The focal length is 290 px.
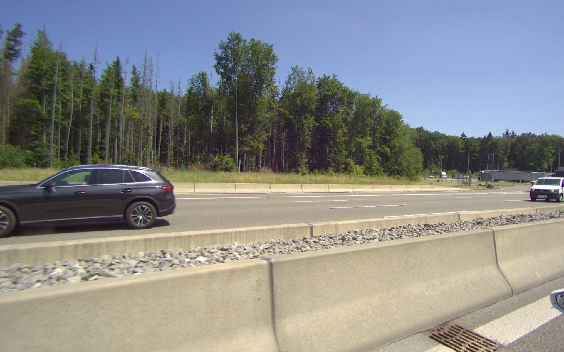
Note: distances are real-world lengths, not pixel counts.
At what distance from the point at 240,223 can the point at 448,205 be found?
1281 cm

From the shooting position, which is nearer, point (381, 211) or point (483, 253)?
point (483, 253)

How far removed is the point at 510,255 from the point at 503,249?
179mm

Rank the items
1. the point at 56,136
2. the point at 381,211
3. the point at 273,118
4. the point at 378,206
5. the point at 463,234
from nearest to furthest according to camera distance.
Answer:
1. the point at 463,234
2. the point at 381,211
3. the point at 378,206
4. the point at 56,136
5. the point at 273,118

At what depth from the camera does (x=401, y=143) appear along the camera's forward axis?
240 feet

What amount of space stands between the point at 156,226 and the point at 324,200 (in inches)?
453

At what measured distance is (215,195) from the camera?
29.2 feet

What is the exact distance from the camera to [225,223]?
861 centimetres

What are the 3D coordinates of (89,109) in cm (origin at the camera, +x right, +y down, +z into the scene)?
(-3473, -1181, 5162)

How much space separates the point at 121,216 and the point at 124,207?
0.74ft

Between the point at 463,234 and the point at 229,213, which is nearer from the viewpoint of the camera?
the point at 463,234

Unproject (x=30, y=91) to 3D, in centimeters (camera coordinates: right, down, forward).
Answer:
(-4295, -1410, 4891)

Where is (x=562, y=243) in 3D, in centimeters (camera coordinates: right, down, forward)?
(513, 115, 532)

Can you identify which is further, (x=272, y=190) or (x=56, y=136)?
(x=56, y=136)

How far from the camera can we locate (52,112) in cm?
4554

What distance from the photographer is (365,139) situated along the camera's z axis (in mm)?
73203

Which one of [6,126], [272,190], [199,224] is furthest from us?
[6,126]

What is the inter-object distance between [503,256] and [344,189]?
2761 centimetres

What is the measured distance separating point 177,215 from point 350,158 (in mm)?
60348

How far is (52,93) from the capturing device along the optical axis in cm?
4560

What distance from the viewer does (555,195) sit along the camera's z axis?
2383cm

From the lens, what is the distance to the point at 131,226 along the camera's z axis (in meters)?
7.90

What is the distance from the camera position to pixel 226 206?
8983 mm
